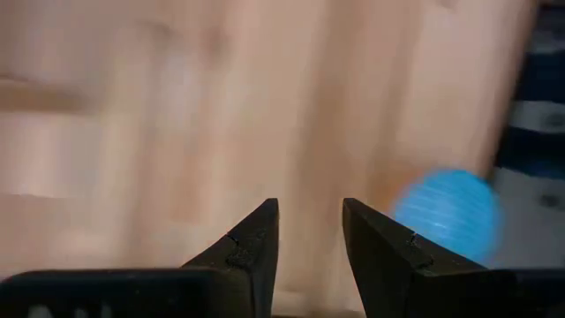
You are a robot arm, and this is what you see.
The point at (159,199) sits 30.8 cm from the camera.
Looking at the point at (366,259) and the point at (498,53), the camera sits closer to the point at (366,259).
The depth at the point at (392,206) is 35.3 cm.
The depth at the point at (418,155) is 35.0 cm.
